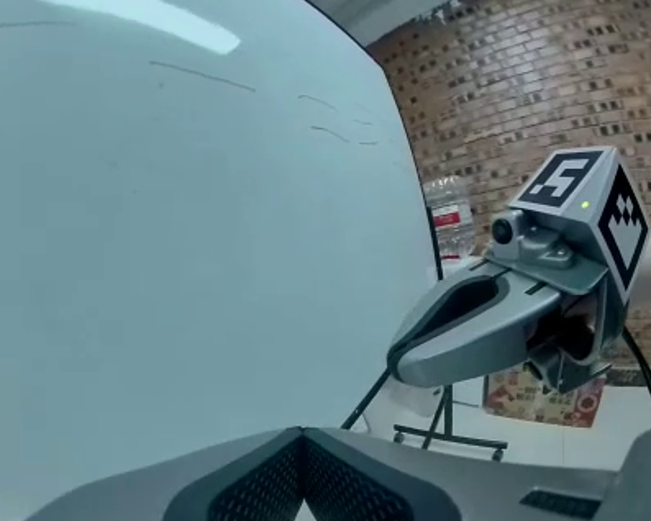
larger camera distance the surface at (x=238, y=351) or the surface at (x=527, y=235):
the surface at (x=238, y=351)
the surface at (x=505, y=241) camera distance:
15.3 centimetres
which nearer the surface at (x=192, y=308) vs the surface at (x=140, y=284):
the surface at (x=140, y=284)
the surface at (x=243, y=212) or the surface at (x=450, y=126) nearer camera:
the surface at (x=243, y=212)
